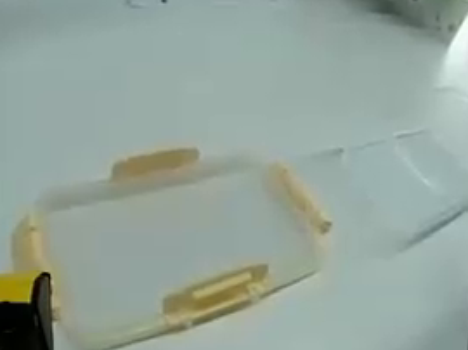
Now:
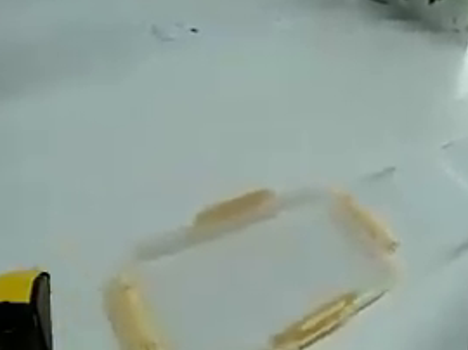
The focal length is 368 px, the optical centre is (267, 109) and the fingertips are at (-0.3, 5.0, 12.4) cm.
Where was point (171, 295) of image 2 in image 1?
[77, 245]
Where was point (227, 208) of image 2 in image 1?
[144, 162]
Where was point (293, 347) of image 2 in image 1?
[192, 316]
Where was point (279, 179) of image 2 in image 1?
[220, 144]
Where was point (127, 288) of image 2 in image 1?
[32, 230]
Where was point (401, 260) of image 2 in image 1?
[331, 241]
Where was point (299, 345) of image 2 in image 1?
[199, 316]
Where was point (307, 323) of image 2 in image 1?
[203, 290]
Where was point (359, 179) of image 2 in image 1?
[307, 156]
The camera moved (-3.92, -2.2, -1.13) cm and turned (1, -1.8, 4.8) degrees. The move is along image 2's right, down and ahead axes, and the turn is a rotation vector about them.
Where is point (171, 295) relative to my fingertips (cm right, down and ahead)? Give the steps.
Match in image 1: (77, 245)
Lens distortion: too large to triangulate
Estimated depth ≈ 20.6 cm
Right of the camera ≈ -6.1 cm
Down from the camera ≈ 11.8 cm
From the fingertips = (right, down, depth) - fingertips = (-6.1, 11.8, 20.6) - (-0.3, 5.0, 12.4) = (-5.8, 6.8, 8.2) cm
If I closed now, would that point be between the fingertips? no
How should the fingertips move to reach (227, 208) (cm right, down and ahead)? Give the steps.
Match in image 1: (144, 162)
Lens distortion: small
Without the rotation = (144, 162) rotated by (-1, 1.8, -4.8) degrees = (161, 178)
Shift in x = 161 - 227 = -66 px
Pixels from centre = 161 - 267 = -106 px
Depth = (focal length × move right - pixels from centre × move ahead) / shift = (368 × (-3.92) - (-106) × (-1.13)) / (-66) = (-1442.56 - 119.78) / (-66) = -1562.34 / (-66) = 23.7 cm
Right of the camera ≈ -2.6 cm
Down from the camera ≈ 6.5 cm
From the fingertips = (right, down, depth) - fingertips = (-2.6, 6.5, 23.7) - (-0.3, 5.0, 12.4) = (-2.3, 1.5, 11.3) cm
If I closed now, would that point be between the fingertips? no
